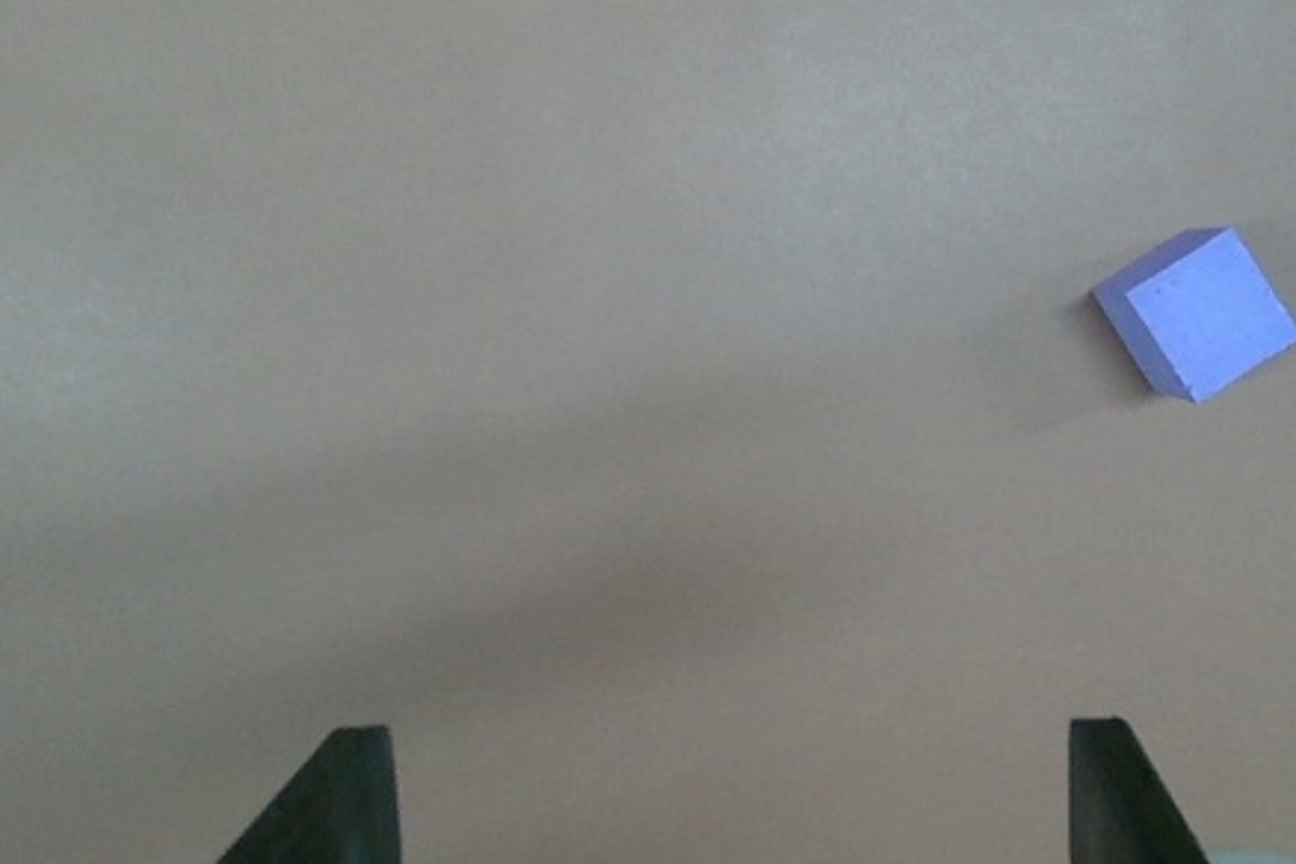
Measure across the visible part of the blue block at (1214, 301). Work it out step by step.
Physical span ~ 6.9 cm
Edge pixels: (1134, 353), (1261, 272)
Span in the image = sqrt((1261 - 1134)**2 + (353 - 272)**2) = 151 px
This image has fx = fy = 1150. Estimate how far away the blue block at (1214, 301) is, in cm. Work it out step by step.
Depth = focal length * physical span / span in the image = 1150 * 6.9 / 151 = 52.5 cm
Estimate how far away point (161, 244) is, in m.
0.565
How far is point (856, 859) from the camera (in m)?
0.594
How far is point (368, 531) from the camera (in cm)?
57.6
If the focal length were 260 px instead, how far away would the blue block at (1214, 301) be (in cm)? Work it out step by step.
Depth = focal length * physical span / span in the image = 260 * 6.9 / 151 = 11.9 cm
